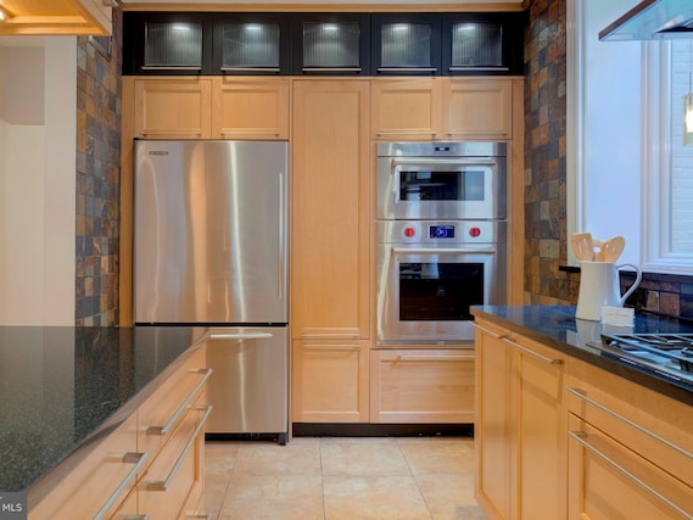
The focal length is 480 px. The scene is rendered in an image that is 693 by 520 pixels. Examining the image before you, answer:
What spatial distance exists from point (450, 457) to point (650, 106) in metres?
2.10

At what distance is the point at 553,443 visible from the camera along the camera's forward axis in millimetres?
1487

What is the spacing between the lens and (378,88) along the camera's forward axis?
9.84 feet

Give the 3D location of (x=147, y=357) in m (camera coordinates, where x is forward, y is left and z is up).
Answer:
(1.22, 0.52, -0.25)

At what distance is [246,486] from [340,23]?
2.74 metres

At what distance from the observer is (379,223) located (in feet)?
9.83

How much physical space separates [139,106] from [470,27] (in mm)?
2140

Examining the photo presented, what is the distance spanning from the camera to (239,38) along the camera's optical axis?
2964 mm

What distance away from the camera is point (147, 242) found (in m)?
2.86

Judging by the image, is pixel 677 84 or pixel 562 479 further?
pixel 677 84

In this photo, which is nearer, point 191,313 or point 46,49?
point 46,49

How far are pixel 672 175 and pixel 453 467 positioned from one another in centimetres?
182

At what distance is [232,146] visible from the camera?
9.45 ft

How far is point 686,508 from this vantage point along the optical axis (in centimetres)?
96

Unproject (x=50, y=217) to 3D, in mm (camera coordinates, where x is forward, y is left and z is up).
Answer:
(2315, 1465, 211)

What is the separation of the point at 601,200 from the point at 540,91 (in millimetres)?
836

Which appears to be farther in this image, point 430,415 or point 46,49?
point 430,415

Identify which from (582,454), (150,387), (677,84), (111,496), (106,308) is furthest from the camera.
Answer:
(106,308)

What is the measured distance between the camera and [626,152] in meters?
2.32

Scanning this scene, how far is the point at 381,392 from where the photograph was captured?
3.01m

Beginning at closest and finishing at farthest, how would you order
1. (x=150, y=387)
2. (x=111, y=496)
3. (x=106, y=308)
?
(x=111, y=496) < (x=150, y=387) < (x=106, y=308)

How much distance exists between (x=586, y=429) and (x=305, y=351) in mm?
1894

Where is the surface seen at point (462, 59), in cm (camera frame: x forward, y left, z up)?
(303, -73, 127)
